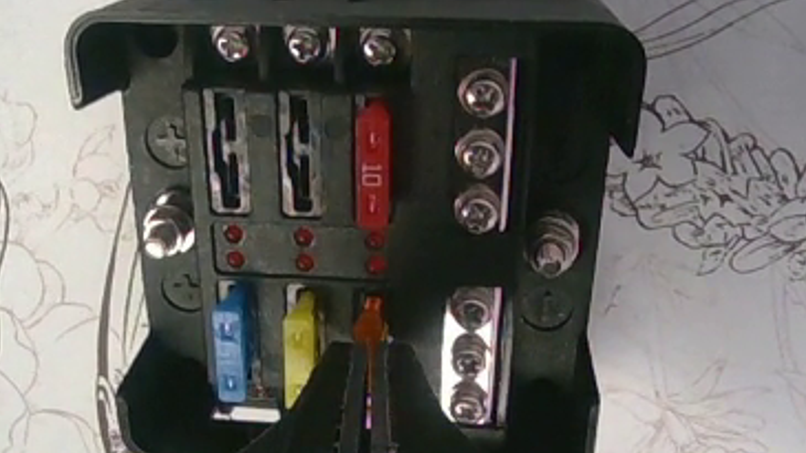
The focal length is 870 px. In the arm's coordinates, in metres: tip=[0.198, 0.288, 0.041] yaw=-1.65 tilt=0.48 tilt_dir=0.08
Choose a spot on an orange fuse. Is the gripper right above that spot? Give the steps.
Orange fuse: at (372, 312)
Going straight down, the gripper lands at: (351, 333)
Offset right in the picture ≈ 0.005 m
Offset up in the picture ≈ 0.006 m
Picture right, in the arm's axes = (cos(yaw), sin(yaw)) = (cos(-1.65), sin(-1.65)) = (-0.079, -0.997)
Picture up, in the arm's axes = (-sin(yaw), cos(yaw)) = (0.997, -0.079)
Move = offset right × picture right + offset up × picture up = 0.005 × (-0.079, -0.997) + 0.006 × (0.997, -0.079) = (0.006, -0.005) m
Goal = tip + move = (0.198, 0.288) + (0.006, -0.005) = (0.204, 0.283) m
Distance to move = √(0.006² + (-0.005)²) = 0.008 m
Lined up (within 0.02 m)? 0.008 < 0.02, so yes
